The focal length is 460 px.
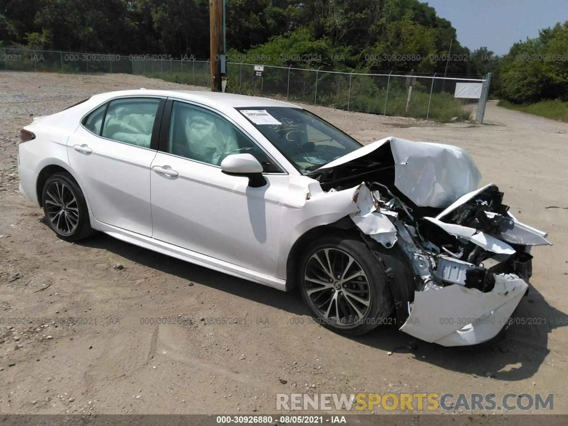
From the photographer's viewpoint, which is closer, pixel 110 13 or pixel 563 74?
pixel 563 74

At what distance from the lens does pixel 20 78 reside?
99.6 ft

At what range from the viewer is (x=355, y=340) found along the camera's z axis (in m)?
3.50

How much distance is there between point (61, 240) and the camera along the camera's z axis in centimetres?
509

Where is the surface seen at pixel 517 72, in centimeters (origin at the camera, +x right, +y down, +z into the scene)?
(2230, -1345, 4359)

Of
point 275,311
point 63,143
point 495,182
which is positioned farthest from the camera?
point 495,182

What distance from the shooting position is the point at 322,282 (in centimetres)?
355

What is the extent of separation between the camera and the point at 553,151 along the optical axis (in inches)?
515

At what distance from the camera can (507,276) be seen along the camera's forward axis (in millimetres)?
3152

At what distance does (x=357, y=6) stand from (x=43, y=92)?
34.5 m

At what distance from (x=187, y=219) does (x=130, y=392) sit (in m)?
1.56

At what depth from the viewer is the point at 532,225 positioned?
614 cm

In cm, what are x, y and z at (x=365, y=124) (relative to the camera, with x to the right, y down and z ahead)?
(342, -371, 1908)

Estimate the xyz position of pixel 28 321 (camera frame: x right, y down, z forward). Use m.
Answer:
(-2.02, 0.85, 3.60)

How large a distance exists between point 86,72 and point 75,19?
10143 mm

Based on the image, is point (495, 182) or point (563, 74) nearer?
point (495, 182)

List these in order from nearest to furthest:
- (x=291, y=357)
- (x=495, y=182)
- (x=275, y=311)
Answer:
(x=291, y=357)
(x=275, y=311)
(x=495, y=182)

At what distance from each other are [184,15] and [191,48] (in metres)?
4.10

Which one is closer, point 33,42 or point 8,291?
point 8,291

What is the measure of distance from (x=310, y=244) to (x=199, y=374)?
48.8 inches

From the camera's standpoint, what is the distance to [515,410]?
9.30 feet

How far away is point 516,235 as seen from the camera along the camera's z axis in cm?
362

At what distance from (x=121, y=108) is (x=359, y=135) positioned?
10.6 metres
